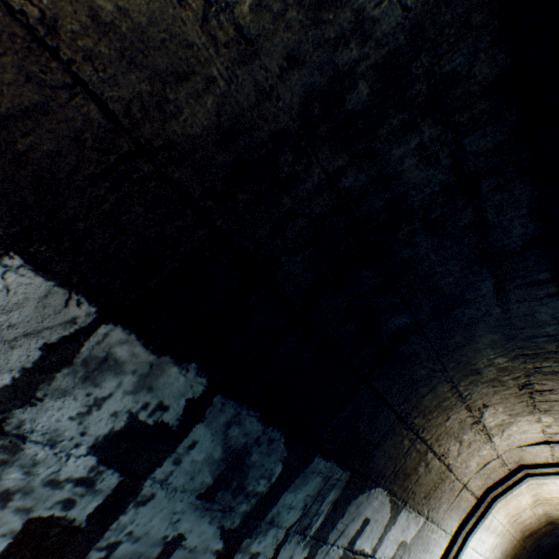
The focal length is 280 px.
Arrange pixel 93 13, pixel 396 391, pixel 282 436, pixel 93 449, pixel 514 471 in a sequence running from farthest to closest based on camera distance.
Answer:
1. pixel 514 471
2. pixel 396 391
3. pixel 282 436
4. pixel 93 449
5. pixel 93 13

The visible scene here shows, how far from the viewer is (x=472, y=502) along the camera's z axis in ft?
7.04

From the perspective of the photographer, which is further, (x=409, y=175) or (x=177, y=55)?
(x=409, y=175)

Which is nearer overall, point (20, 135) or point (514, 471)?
point (20, 135)

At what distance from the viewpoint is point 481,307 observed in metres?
1.14

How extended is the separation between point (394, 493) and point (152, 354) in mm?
1610

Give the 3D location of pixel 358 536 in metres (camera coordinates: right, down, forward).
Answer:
(0.41, 1.34, 1.46)

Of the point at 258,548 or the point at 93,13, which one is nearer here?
the point at 93,13

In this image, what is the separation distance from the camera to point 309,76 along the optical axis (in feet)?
2.20

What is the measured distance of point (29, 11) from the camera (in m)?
0.50

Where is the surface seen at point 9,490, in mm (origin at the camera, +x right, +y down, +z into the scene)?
(-628, 490, 649)

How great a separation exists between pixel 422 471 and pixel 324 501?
768 mm

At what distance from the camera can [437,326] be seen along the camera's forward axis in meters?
1.20

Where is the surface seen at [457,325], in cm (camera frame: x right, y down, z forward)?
(77, 20, 121)

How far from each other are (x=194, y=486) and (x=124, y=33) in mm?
1205

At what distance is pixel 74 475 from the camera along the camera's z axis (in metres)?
0.71

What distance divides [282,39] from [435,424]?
184cm

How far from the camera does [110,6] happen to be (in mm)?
537

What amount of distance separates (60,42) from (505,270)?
139cm

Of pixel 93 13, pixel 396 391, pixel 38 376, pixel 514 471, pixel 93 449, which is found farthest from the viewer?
pixel 514 471

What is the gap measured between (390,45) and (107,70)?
24.3 inches

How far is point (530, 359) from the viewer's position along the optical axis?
4.38 ft

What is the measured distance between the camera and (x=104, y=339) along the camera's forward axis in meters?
0.69
